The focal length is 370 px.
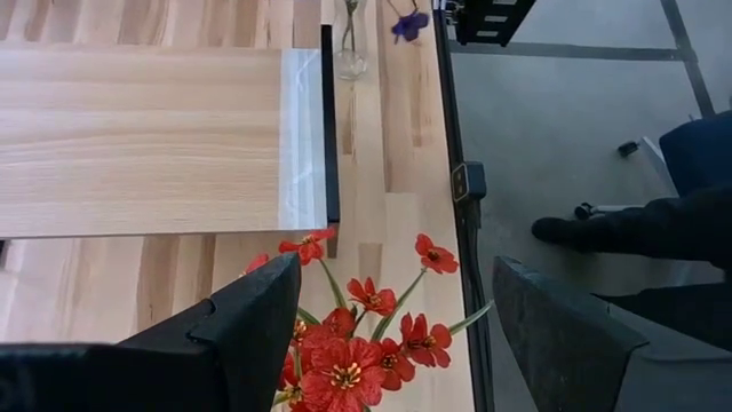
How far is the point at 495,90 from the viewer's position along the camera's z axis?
157.9 centimetres

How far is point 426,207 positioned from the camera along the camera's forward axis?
1.644ft

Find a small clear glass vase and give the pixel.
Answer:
(348,60)

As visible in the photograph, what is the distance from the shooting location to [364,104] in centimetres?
53.6

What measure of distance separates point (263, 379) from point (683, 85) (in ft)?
7.436

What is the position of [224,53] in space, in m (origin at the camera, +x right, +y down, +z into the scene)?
(-0.146, -0.159, 0.374)

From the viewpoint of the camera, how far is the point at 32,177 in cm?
31.9

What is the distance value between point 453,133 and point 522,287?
1.554 feet

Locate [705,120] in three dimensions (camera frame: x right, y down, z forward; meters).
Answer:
(0.914, -0.241, 0.995)

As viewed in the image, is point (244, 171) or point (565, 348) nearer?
point (565, 348)

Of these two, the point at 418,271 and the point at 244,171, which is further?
the point at 418,271

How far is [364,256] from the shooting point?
474 millimetres

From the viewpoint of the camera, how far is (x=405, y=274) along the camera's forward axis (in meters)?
0.473

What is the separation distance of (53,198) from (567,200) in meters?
1.552

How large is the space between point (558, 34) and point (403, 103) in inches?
62.20

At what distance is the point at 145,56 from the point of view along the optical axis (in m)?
0.363

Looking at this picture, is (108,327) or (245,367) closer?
(245,367)

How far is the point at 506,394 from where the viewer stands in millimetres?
1155
